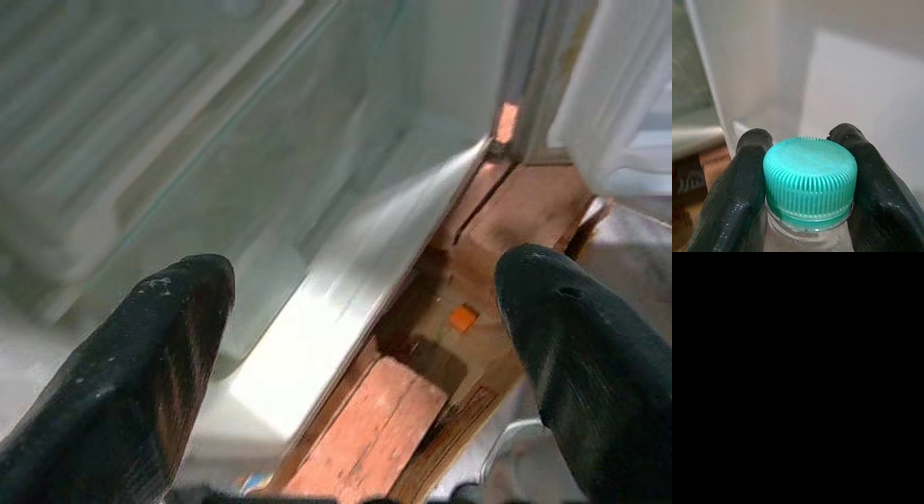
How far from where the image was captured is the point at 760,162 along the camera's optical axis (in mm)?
70

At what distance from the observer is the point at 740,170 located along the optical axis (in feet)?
0.213

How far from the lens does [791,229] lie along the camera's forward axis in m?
0.067

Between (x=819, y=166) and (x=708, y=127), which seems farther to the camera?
(x=708, y=127)

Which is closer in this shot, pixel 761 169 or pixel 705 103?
pixel 761 169

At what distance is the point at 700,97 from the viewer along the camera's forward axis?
469 mm

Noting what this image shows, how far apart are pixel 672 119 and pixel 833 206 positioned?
47.5 centimetres

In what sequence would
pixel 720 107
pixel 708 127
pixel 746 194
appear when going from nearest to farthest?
pixel 746 194 → pixel 720 107 → pixel 708 127

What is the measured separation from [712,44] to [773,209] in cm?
17.0

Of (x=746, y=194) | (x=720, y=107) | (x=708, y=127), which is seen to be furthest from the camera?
(x=708, y=127)

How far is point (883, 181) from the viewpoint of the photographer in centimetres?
6.2

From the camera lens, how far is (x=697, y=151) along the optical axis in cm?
45.8

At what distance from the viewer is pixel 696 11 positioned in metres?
0.161

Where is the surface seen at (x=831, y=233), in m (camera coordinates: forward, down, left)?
(0.068, 0.035, -0.011)

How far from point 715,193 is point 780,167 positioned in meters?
0.020

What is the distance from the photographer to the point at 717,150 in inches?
18.34

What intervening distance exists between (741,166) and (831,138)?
0.153 ft

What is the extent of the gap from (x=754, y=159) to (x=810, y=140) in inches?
0.89

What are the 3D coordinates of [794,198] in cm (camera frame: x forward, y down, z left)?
(6.2, 2.1, 0.1)

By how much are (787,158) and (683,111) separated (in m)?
0.467

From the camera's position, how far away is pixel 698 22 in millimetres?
167

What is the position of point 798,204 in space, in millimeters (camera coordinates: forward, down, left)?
(62, 23, 0)

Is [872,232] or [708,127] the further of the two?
[708,127]
